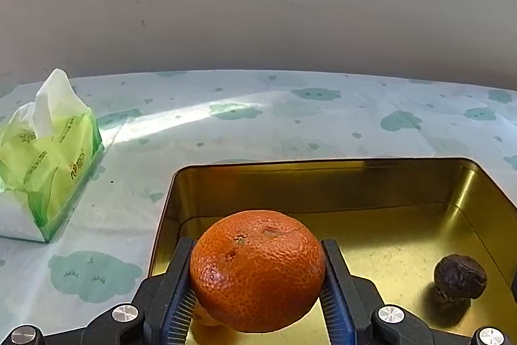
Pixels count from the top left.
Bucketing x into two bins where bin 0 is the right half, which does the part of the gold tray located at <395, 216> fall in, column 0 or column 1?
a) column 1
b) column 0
b

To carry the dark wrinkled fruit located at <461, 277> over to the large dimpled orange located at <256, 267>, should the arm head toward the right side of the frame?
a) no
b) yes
a

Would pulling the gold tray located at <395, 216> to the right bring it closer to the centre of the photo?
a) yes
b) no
b

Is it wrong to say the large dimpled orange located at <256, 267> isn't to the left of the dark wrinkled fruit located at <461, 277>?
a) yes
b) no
a

